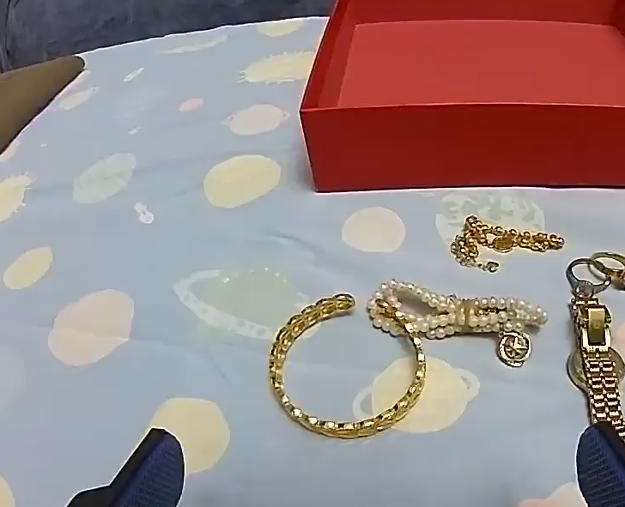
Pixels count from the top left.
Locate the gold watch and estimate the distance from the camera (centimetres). 597,367, 17 cm
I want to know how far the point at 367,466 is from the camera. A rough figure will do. I'd estimate 17 cm.
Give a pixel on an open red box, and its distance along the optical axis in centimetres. 528,144, 23 cm
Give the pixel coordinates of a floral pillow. The camera can't see the floral pillow from here.
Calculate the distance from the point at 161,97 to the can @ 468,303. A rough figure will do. No can in view, so I can't say.
